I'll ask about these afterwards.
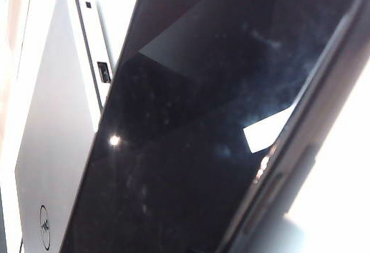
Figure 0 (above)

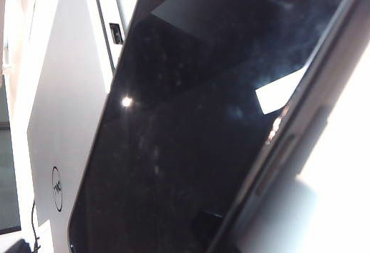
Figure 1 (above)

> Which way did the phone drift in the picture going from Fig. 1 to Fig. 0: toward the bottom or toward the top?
toward the bottom
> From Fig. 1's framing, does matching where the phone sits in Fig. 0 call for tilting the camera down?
no
